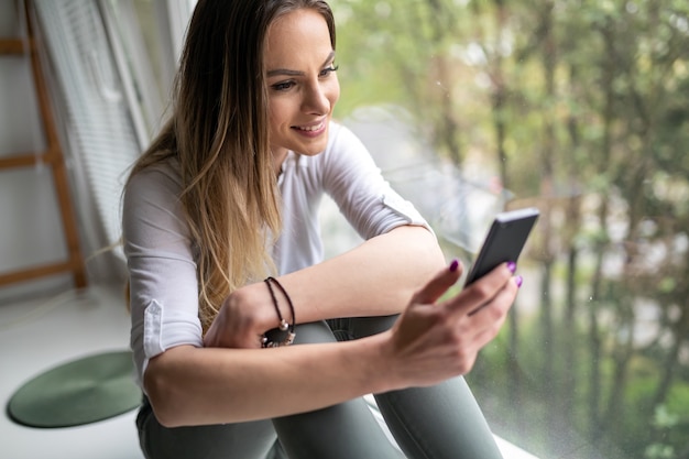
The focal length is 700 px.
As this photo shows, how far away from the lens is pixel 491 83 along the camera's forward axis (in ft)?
4.33

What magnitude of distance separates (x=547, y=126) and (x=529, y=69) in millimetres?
107

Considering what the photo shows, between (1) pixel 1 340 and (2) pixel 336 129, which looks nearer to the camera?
(2) pixel 336 129

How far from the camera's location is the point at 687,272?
98cm

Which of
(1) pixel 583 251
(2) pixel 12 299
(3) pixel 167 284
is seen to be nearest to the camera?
(3) pixel 167 284

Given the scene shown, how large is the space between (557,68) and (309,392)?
0.69 meters

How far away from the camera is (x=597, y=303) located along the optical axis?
114 cm

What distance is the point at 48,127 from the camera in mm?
2506

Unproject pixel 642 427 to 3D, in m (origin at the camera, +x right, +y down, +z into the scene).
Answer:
(0.47, 0.31, 1.10)

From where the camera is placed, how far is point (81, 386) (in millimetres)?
1850

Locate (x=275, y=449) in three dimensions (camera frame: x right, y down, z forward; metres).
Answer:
(-0.13, 0.40, 1.27)

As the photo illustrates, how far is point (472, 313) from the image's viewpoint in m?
0.76

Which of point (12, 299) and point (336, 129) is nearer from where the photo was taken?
point (336, 129)

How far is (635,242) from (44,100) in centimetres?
215

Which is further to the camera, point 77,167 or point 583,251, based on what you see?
point 77,167

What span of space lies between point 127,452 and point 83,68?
1.31 meters

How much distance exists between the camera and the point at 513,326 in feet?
4.25

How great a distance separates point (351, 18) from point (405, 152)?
1.25 feet

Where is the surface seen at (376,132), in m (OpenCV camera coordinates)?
(0.08, -0.23, 1.66)

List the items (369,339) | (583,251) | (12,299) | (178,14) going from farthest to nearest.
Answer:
(12,299) → (178,14) → (583,251) → (369,339)

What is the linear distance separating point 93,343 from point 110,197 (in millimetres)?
546

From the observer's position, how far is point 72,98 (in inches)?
97.2

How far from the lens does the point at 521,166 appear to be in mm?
1261
